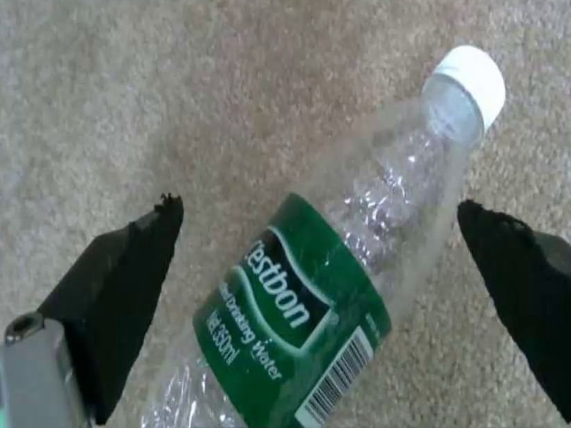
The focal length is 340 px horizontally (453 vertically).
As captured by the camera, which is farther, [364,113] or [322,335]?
[364,113]

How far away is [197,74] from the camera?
0.629ft

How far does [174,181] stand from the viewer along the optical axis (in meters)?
0.184

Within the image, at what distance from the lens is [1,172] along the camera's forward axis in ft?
0.632

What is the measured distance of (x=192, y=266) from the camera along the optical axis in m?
0.176

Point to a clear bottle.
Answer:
[308, 308]

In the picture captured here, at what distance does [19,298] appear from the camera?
0.595 ft

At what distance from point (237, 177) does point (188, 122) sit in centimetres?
3.7

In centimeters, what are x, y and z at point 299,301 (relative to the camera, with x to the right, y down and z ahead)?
(0.4, 2.1, 10.6)

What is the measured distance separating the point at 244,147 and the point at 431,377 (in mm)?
128

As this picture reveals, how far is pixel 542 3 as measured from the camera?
0.181m

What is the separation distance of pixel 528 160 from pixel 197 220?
17.3 cm

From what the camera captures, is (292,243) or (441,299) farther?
(441,299)

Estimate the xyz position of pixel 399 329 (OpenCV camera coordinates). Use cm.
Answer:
(5.5, 4.2, 16.3)

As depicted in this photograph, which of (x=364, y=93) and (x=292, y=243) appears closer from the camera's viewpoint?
(x=292, y=243)

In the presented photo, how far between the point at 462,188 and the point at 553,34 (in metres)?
0.085

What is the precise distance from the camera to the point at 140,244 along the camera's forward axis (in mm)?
97

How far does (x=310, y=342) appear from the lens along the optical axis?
0.345ft
